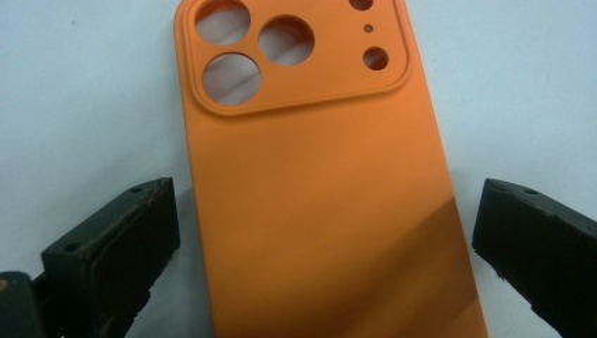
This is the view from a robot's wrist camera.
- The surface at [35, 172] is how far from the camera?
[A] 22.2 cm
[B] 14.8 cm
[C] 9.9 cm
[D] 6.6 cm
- C
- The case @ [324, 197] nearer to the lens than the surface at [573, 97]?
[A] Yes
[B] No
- A
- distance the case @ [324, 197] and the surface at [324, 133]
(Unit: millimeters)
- 19 mm
